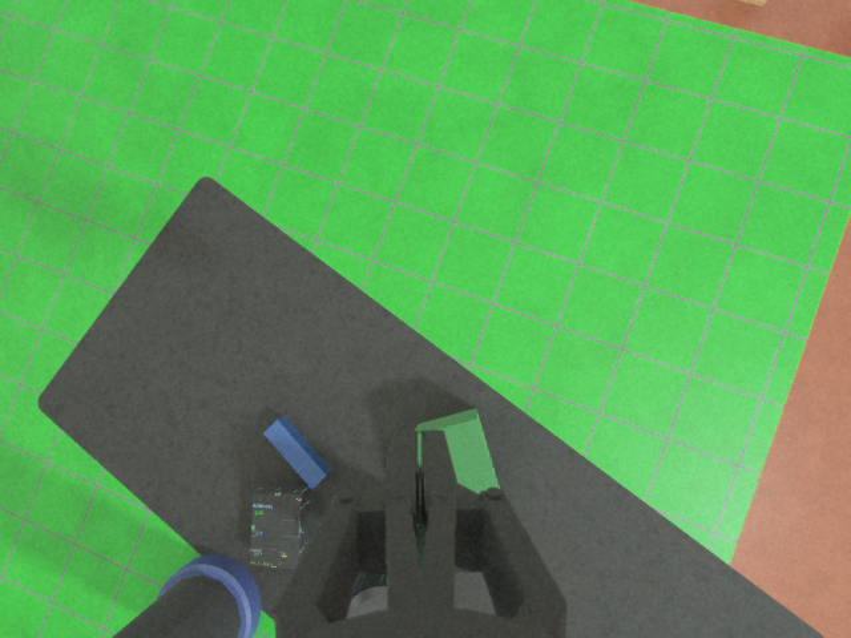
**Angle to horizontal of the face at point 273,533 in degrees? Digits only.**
0

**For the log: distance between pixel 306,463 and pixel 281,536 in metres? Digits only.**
0.063

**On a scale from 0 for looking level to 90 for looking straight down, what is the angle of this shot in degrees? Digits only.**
83

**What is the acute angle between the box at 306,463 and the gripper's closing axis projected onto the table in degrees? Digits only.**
47

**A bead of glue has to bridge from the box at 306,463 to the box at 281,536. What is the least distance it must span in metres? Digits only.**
0.007

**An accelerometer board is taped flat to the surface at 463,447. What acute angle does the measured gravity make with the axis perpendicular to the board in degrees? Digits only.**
0

